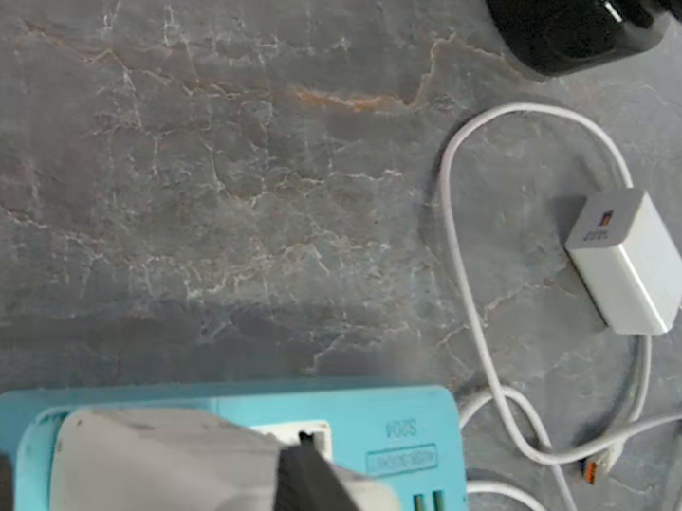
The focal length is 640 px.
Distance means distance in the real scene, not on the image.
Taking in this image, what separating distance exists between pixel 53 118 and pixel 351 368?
5.67 inches

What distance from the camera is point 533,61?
382 millimetres

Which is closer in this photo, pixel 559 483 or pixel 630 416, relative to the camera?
pixel 559 483

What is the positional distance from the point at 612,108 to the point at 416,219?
0.211 m

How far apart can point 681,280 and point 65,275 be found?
335mm

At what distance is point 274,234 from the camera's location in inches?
9.61

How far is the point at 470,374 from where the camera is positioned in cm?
32.0

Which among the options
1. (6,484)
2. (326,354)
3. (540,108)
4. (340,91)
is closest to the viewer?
(6,484)

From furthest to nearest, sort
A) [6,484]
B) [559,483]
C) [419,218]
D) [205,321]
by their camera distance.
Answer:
[559,483] > [419,218] > [205,321] > [6,484]

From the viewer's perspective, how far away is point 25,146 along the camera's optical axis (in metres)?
0.173

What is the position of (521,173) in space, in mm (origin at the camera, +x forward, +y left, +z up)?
(372, -86, 43)

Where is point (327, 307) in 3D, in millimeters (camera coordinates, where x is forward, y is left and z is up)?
(261, 8, -17)

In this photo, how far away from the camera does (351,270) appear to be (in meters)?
0.272

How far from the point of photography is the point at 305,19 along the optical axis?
0.268 metres

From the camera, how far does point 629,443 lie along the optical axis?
410 millimetres

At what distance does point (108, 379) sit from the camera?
7.50 inches

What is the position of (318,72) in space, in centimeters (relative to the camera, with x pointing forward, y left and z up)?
(27.0, 0.9, 7.1)

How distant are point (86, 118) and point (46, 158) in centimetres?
1.9

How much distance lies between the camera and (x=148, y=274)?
0.666 feet

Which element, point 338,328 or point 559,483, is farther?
point 559,483

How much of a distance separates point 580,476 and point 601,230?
11.1cm

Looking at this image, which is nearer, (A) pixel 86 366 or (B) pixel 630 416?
(A) pixel 86 366

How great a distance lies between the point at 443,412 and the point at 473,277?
0.315 ft
